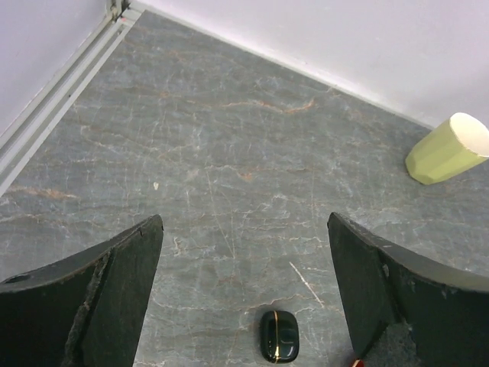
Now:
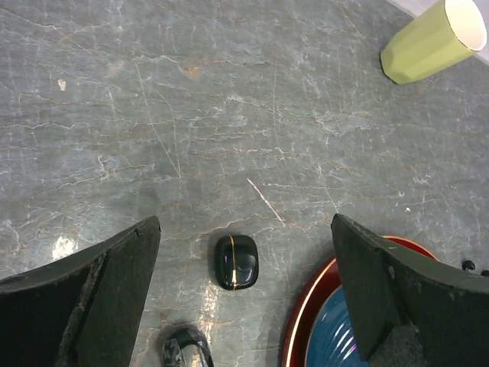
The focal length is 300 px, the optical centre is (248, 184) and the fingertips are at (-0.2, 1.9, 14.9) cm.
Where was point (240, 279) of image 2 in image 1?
[282, 353]
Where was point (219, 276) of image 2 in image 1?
[263, 348]
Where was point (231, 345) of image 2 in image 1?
out of view
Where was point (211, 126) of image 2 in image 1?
[260, 218]
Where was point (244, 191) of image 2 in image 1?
[286, 273]
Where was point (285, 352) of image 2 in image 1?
out of view
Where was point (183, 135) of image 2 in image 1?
[238, 224]
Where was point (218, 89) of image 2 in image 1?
[266, 189]
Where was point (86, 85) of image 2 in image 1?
[172, 186]
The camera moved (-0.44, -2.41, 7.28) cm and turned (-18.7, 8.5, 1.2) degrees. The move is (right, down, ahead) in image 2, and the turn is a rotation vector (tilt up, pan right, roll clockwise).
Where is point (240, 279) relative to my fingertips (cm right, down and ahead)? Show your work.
Same point in image 1: (282, 353)
Lens distortion: small
Without the rotation = (282, 353) rotated by (18.7, -8.5, -1.2) degrees = (238, 240)
Parallax in y = 240 - 279 = -39 px
Pixels from centre = 240 - 184 = 56 px
Depth = (focal length × move down - pixels from centre × move ahead) / parallax = (300 × (-2.41) - 56 × 7.28) / (-39) = (-723 - 407.68) / (-39) = -1130.68 / (-39) = 29.0 cm
Right of the camera = (x - centre x) × depth / focal length = (240 - 248) × 29.0 / 300 = -0.8 cm
Down from the camera = (y - centre y) × depth / focal length = (279 - 184) × 29.0 / 300 = 9.2 cm
Offset = (right, down, depth) - fingertips = (-0.8, 9.2, 29.0) - (-0.2, 1.9, 14.9) = (-0.6, 7.3, 14.1) cm
Between the fingers? no
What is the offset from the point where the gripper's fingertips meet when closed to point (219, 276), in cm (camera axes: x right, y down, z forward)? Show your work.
Same point in image 1: (263, 348)
Lens distortion: small
Without the rotation = (263, 348) rotated by (18.7, -8.5, -1.2) degrees = (221, 237)
Parallax in y = 237 - 276 = -39 px
Pixels from centre = 237 - 184 = 53 px
Depth = (focal length × move down - pixels from centre × move ahead) / parallax = (300 × (-2.41) - 53 × 7.28) / (-39) = (-723 - 385.84) / (-39) = -1108.84 / (-39) = 28.4 cm
Right of the camera = (x - centre x) × depth / focal length = (219 - 248) × 28.4 / 300 = -2.7 cm
Down from the camera = (y - centre y) × depth / focal length = (276 - 184) × 28.4 / 300 = 8.7 cm
Offset = (right, down, depth) - fingertips = (-2.7, 8.7, 28.4) - (-0.2, 1.9, 14.9) = (-2.5, 6.8, 13.5) cm
Between the fingers? no
